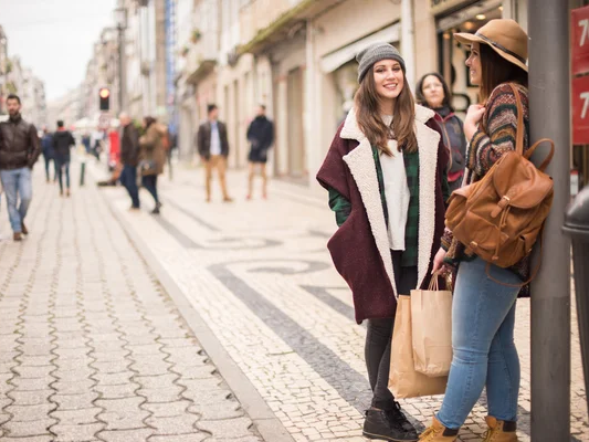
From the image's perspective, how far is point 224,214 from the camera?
1666cm

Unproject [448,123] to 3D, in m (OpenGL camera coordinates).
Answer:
(1.20, 0.76, -7.65)

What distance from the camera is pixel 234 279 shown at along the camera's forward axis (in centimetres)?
914

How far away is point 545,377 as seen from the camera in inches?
145

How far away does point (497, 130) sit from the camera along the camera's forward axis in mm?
3578

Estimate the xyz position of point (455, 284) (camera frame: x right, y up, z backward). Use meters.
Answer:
(0.63, -0.25, -3.83)

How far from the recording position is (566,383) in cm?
368

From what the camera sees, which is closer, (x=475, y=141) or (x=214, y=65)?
(x=475, y=141)

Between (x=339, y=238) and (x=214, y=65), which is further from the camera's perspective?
(x=214, y=65)

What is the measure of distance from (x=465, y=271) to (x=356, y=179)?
628 mm

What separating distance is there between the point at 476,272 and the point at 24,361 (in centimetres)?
319

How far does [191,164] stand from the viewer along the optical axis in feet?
162

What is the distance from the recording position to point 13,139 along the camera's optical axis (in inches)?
486

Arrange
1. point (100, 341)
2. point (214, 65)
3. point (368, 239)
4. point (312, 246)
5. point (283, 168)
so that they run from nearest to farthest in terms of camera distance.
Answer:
point (368, 239) → point (100, 341) → point (312, 246) → point (283, 168) → point (214, 65)

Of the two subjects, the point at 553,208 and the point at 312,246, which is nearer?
the point at 553,208

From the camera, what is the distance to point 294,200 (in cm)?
1980

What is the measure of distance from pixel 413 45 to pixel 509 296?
12.9 meters

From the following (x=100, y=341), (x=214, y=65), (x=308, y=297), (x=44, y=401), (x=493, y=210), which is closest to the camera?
(x=493, y=210)

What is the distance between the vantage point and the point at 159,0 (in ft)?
230

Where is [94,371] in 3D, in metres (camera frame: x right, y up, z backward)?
(-1.15, -0.86, -5.58)

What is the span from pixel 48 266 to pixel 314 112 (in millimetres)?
14806

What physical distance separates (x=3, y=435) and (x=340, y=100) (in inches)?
766

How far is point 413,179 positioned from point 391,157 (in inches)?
5.6
